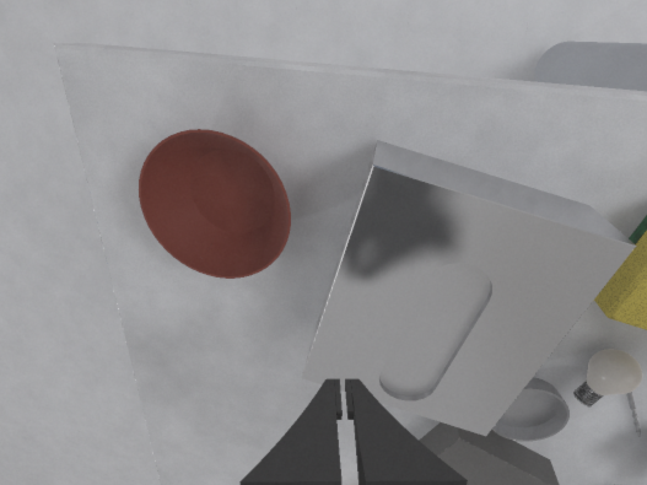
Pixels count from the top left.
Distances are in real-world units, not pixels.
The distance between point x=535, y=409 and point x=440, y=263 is 16.2 centimetres.
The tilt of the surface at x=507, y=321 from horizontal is 0 deg.
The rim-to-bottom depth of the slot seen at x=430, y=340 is 0.4 centimetres.
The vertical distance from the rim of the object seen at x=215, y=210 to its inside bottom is 2.6 centimetres.
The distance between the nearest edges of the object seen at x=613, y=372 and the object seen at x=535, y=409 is 0.7 centimetres.
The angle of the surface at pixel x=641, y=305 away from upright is 90 deg.
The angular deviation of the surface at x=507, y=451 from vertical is 0 deg.
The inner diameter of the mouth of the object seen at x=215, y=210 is 7.8 centimetres.
